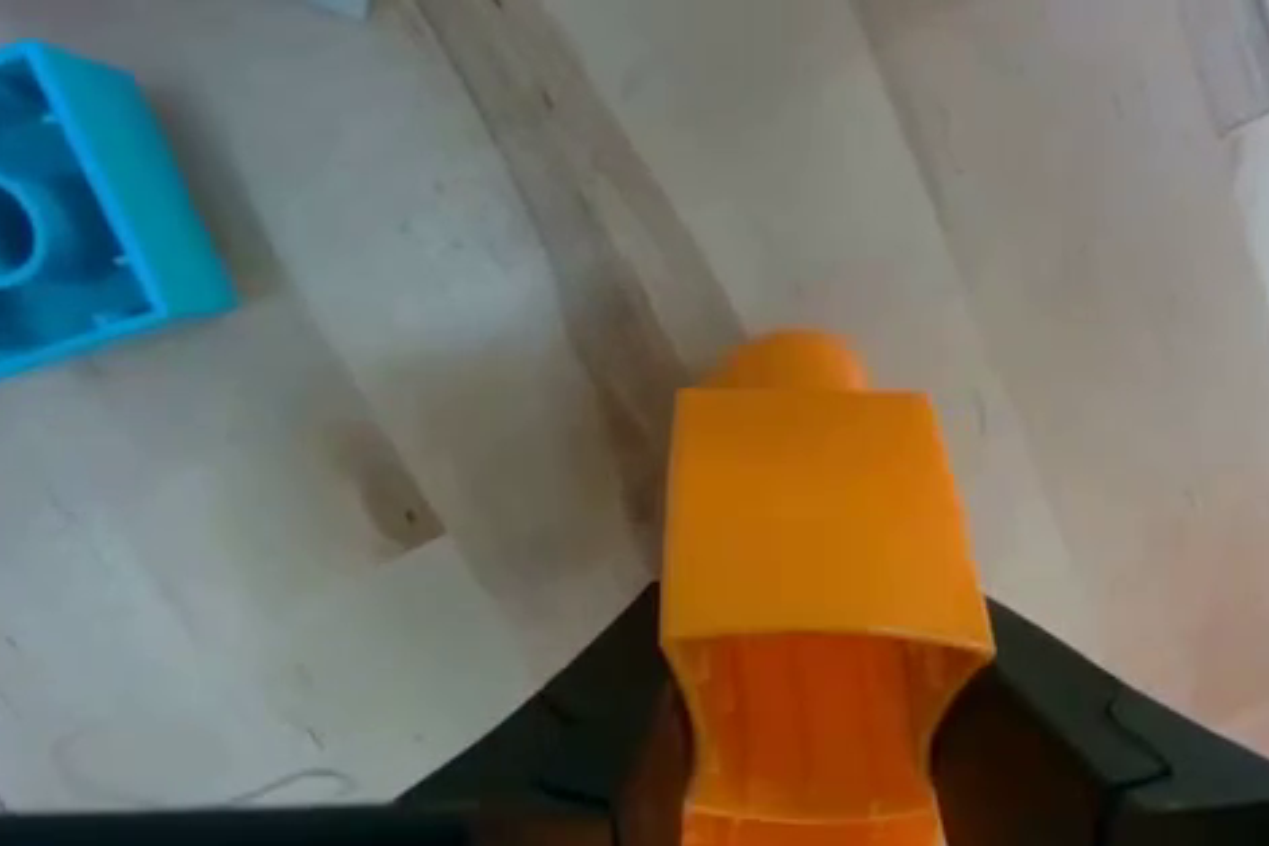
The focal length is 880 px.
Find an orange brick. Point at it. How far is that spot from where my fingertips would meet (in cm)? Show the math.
Where the fingertips would meet: pixel (820, 629), depth ≈ 10.9 cm
Orange brick: pixel (817, 540), depth ≈ 8.7 cm
Forward = object depth - fingertip depth = 8.7 - 10.9 = -2.2 cm
Right of the fingertips ≈ -0.2 cm
Down from the fingertips ≈ -1.2 cm
Distance = sqrt(forward^2 + right^2 + down^2) = sqrt((-2.2)^2 + (-0.2)^2 + (-1.2)^2) = 2.5 cm
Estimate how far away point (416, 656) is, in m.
0.141
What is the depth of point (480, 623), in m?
0.141
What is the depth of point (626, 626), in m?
0.091
